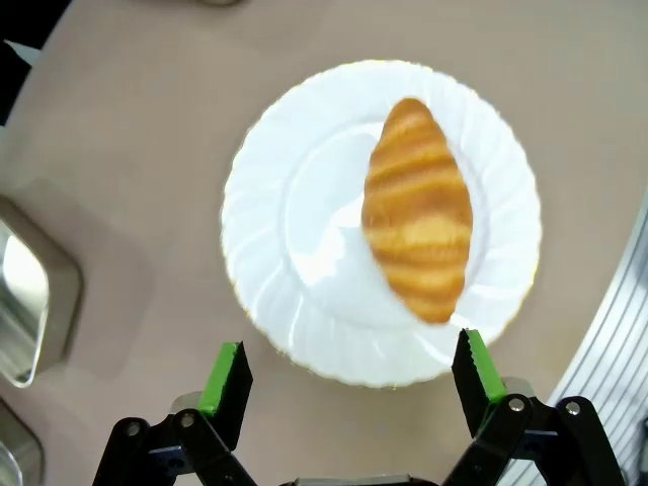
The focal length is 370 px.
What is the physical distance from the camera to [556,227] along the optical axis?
24.4cm

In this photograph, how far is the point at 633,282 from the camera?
0.239m

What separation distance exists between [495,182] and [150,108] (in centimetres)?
27.2

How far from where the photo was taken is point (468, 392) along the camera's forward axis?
11.4 cm

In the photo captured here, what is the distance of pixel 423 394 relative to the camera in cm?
25.7

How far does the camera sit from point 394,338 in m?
0.246

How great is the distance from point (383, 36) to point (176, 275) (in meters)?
0.242

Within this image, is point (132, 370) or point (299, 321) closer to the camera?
point (299, 321)

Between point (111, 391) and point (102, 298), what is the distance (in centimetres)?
8.7

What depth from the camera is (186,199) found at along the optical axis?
263 millimetres

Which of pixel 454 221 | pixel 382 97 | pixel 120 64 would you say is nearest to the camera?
pixel 454 221

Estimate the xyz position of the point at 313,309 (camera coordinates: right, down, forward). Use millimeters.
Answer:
(-7, 42, 250)

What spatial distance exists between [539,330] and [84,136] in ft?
1.362

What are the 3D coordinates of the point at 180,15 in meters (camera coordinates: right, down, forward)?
(-0.124, -0.202, 0.257)

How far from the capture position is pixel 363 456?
0.863ft

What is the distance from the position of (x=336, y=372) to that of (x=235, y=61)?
9.65 inches

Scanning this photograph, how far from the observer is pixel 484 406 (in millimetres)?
96

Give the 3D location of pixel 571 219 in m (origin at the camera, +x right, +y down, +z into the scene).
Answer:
(0.194, -0.023, 0.243)

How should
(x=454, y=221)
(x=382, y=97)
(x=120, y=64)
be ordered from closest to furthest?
1. (x=454, y=221)
2. (x=382, y=97)
3. (x=120, y=64)

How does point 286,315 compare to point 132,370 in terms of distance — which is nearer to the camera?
point 286,315

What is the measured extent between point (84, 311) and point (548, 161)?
40.5 centimetres

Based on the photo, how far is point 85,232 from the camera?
0.271 metres
